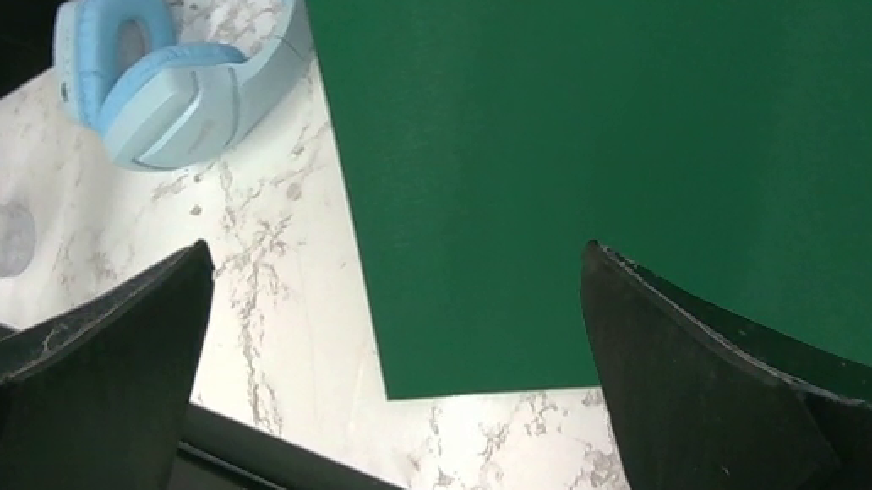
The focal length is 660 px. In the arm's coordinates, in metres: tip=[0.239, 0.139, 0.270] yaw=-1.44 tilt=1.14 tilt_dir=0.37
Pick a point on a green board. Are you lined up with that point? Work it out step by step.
Green board: at (715, 103)
Where the gripper would land if lowered vertically: (604, 293)
Gap right in the picture ≈ 0.068 m
Gap up in the picture ≈ 0.089 m
Picture right, in the arm's axes = (cos(yaw), sin(yaw)) = (cos(-1.44), sin(-1.44)) = (0.130, -0.991)
Picture up, in the arm's axes = (-sin(yaw), cos(yaw)) = (0.991, 0.130)
Move = gap right × picture right + gap up × picture up = 0.068 × (0.130, -0.991) + 0.089 × (0.991, 0.130) = (0.097, -0.056) m
Target = tip + move = (0.239, 0.139) + (0.097, -0.056) = (0.336, 0.083) m
Length of the move = √(0.097² + (-0.056)²) = 0.112 m
Lined up (within 0.02 m)? 0.112 ≥ 0.02, so no
